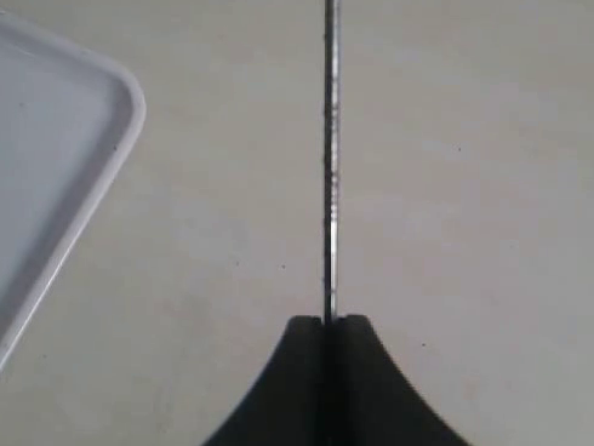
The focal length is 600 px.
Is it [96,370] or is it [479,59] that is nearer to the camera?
[96,370]

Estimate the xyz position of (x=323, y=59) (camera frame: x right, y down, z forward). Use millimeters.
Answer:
(14, -90, 325)

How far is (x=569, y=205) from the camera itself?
12.19 inches

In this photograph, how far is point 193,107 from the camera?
0.316m

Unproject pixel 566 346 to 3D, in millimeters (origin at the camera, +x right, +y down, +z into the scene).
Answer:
(132, 60, 293)

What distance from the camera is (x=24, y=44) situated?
1.041 feet

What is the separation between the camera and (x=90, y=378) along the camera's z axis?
28.3 centimetres

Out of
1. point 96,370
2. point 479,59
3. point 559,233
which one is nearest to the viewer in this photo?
point 96,370

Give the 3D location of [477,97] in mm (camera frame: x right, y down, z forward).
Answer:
(99, -69, 323)

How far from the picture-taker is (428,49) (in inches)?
12.94

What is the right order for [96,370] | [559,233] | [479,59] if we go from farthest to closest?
1. [479,59]
2. [559,233]
3. [96,370]

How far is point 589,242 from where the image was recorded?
30.5 centimetres

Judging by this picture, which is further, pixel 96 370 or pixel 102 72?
pixel 102 72

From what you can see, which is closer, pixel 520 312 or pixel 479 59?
pixel 520 312

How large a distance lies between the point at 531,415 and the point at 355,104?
17.7 cm

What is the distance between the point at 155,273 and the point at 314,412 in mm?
220

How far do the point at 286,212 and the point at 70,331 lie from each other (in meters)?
0.115

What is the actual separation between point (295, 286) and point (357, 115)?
0.098 metres

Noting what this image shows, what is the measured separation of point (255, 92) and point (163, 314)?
0.124m

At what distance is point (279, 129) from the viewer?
315mm

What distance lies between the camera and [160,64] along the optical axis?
32.1 cm

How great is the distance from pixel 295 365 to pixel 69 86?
10.44 inches

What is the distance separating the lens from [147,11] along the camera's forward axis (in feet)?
1.076
